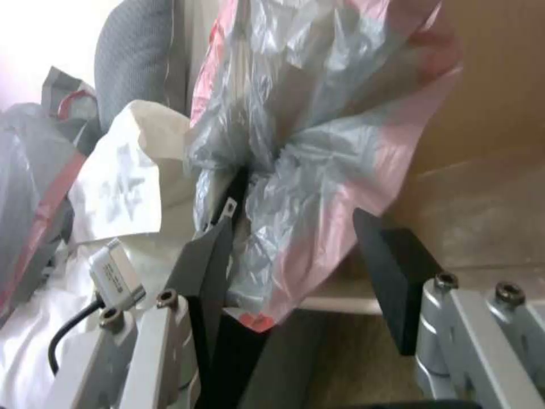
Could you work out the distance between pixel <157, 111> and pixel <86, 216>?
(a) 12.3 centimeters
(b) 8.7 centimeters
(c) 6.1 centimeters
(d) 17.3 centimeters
(d)

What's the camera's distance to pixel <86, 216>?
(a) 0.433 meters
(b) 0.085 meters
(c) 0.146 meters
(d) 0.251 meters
(a)

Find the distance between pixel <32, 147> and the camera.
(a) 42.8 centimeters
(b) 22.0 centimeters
(a)

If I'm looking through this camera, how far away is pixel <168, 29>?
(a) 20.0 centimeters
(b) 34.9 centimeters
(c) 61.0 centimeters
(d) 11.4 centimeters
(c)

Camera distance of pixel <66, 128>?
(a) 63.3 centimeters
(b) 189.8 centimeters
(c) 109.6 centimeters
(a)

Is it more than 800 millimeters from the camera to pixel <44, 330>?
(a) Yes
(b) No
(b)

